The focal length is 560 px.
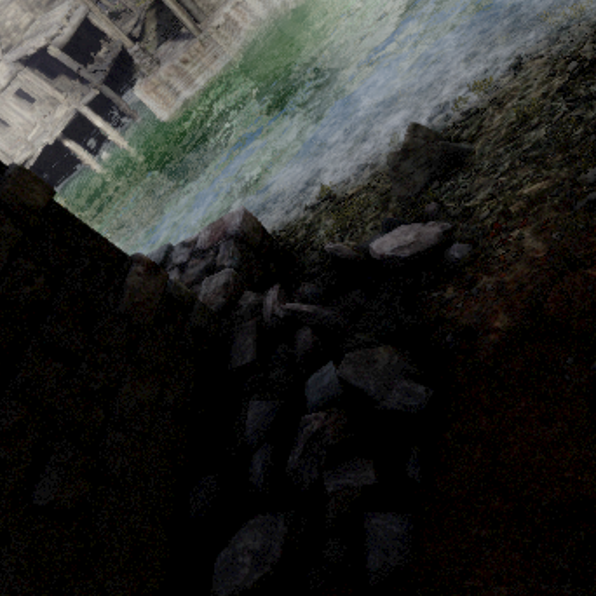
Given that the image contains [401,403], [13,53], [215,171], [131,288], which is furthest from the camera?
[13,53]

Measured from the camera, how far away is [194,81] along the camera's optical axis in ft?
78.1

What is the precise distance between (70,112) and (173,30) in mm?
7799

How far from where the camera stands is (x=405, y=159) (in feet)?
25.0

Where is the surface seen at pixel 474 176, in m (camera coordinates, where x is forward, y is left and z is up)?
(6.46, -2.15, 1.48)

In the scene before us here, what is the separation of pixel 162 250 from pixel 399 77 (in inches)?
262

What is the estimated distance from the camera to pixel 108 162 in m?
26.7

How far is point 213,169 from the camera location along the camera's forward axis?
55.4ft

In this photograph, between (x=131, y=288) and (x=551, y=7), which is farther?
(x=551, y=7)

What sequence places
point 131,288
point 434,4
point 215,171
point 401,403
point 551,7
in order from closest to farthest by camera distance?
1. point 401,403
2. point 131,288
3. point 551,7
4. point 434,4
5. point 215,171

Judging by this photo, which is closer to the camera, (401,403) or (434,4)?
(401,403)

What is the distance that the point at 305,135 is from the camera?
13.5m

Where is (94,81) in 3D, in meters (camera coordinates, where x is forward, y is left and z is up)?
(27.43, 9.76, 10.65)

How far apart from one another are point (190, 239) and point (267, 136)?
791 cm

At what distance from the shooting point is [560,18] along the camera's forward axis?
802 cm

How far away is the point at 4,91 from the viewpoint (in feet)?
92.8

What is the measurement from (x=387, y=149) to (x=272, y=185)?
3.89m

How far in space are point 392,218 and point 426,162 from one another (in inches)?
50.7

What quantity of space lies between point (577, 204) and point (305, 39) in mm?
16246

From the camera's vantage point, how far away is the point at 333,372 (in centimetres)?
464

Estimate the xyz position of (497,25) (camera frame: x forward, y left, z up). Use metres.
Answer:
(9.86, -3.80, 5.21)

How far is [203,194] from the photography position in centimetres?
1614

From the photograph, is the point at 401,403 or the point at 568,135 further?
the point at 568,135
